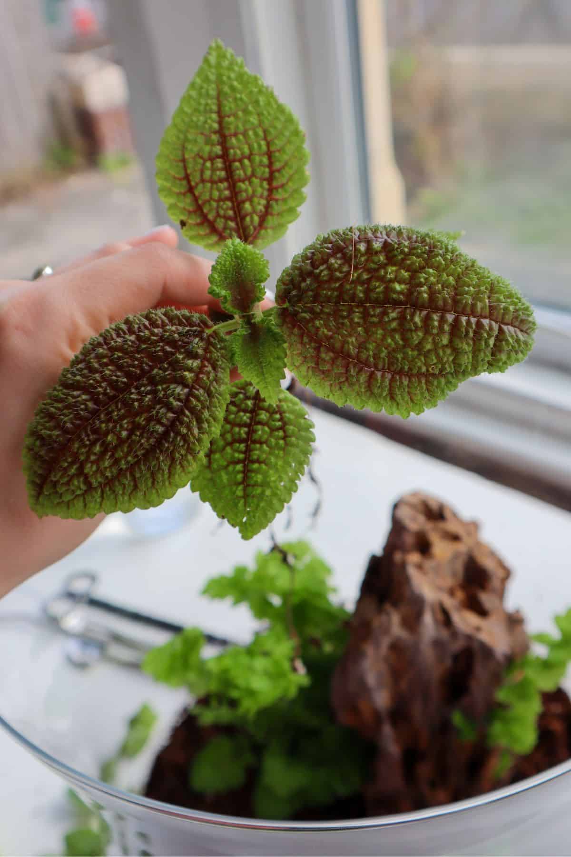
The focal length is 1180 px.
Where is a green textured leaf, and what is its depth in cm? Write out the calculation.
Pixel: (396, 318)
Opposite edges: (278, 308), (532, 328)
Span in the image = sqrt((532 - 278)^2 + (328 - 308)^2) = 255 px
Physical span ≈ 6.8 cm
Distance from the camera = focal length * physical span / span in the image = 1180 * 6.8 / 255 = 31.5 cm
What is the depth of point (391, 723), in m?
0.467
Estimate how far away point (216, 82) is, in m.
0.346
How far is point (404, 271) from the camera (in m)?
0.313
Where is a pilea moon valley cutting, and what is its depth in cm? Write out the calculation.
Pixel: (315, 329)
Opposite edges: (34, 507), (404, 226)
Span in the image = sqrt((404 - 34)^2 + (507 - 226)^2) = 465 px
Physical span ≈ 12.8 cm
Distance from the camera = focal length * physical span / span in the image = 1180 * 12.8 / 465 = 32.5 cm
